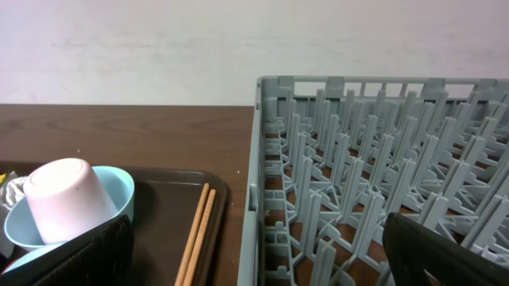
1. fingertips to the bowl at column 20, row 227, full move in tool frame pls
23.7 cm left, 11.6 cm down, 12.7 cm forward.
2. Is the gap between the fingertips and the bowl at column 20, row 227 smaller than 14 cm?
No.
